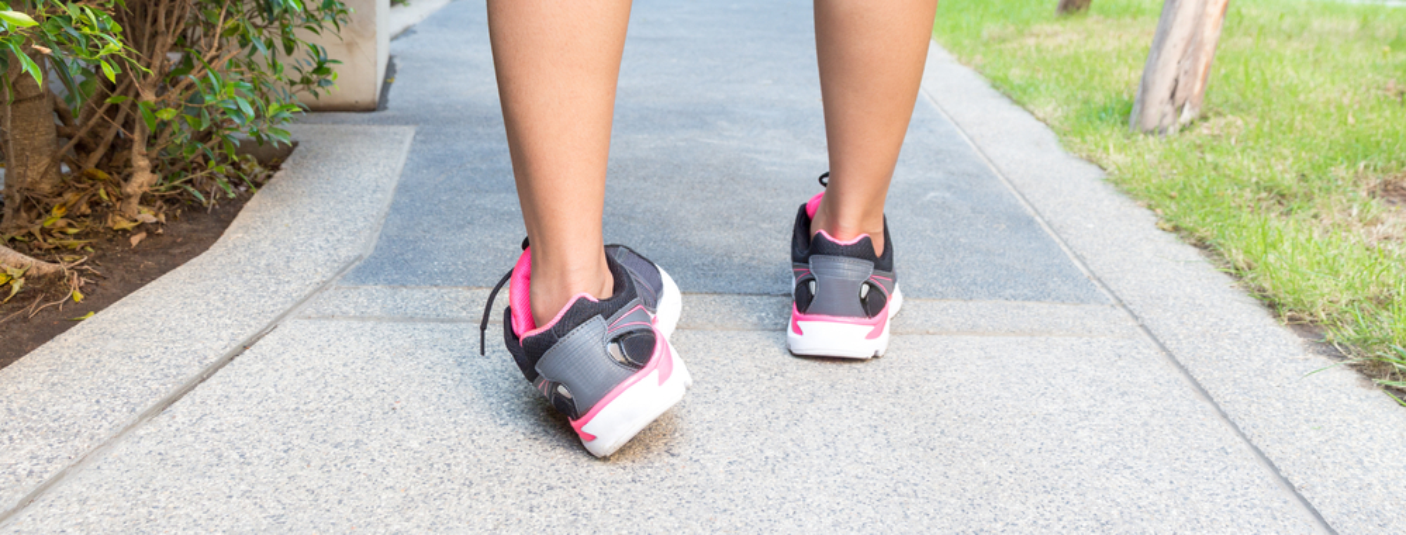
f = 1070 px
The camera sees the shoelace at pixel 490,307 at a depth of 27 inches.
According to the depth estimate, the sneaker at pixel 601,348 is 24 inches from the camera.
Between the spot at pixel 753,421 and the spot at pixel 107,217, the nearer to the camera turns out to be the spot at pixel 753,421.
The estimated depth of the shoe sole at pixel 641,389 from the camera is 24 inches.
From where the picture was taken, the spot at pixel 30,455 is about 24 inches away.
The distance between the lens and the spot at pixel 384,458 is 25 inches.
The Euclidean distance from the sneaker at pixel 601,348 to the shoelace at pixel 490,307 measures 5 inches.
